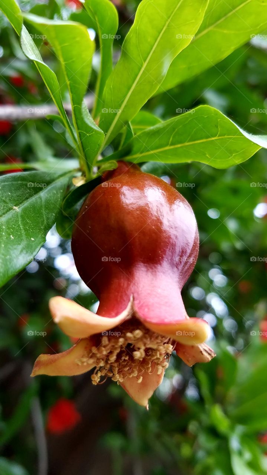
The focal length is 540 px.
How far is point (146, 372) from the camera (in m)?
0.128
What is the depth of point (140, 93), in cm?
12.9
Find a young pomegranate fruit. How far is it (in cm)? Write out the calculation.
Pixel: (131, 286)
Opposite edges: (129, 394), (139, 168)
Apparent size = √((139 - 129)² + (394 - 168)²) = 226 px
Actual size ≈ 4.9 cm
Depth = focal length × actual size / apparent size = 540 × 4.9 / 226 = 11.7 cm
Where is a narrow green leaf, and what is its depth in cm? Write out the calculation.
Pixel: (193, 141)
Opposite edges: (106, 158), (265, 138)
Apparent size = √((265 - 106)² + (158 - 138)²) = 160 px
Actual size ≈ 3.8 cm
Depth = focal length × actual size / apparent size = 540 × 3.8 / 160 = 12.8 cm
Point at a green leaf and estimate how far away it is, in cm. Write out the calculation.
Pixel: (74, 75)
Opposite edges: (59, 20), (91, 163)
Apparent size = √((91 - 59)² + (163 - 20)²) = 147 px
Actual size ≈ 3.2 cm
Depth = focal length × actual size / apparent size = 540 × 3.2 / 147 = 11.8 cm
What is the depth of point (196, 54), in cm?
14.0
